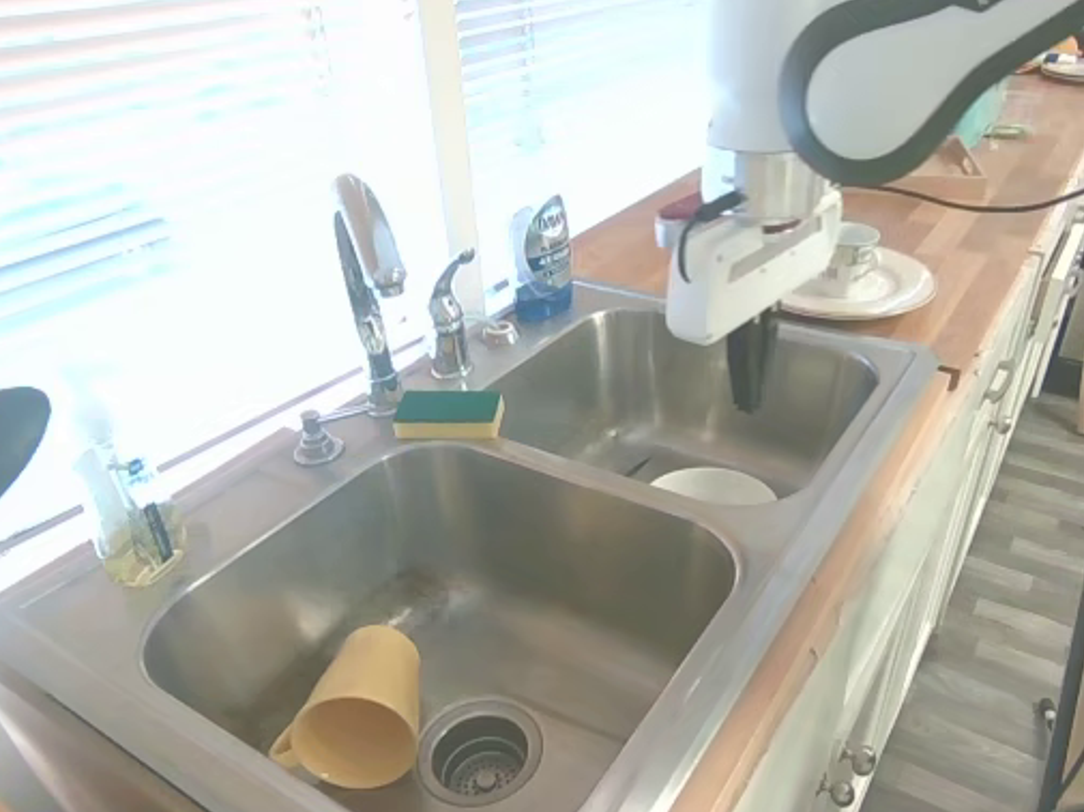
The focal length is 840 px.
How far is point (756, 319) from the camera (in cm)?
66.9
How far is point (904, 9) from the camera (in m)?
0.437
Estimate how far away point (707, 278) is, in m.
0.584
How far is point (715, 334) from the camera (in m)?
0.615
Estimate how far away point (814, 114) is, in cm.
47.1
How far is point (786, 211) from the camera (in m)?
0.600
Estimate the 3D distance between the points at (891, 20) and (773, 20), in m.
0.116
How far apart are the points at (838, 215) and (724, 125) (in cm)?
15.6
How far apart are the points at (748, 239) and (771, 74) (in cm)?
10.9
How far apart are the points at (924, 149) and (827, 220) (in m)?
0.225
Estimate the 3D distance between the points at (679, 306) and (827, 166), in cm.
15.0
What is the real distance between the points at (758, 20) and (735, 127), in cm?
6.8
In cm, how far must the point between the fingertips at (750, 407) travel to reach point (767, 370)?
3.7
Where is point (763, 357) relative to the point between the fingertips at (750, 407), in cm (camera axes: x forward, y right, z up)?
-3.3, 0.5, 3.9
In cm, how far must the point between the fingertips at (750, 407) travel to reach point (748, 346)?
6.9
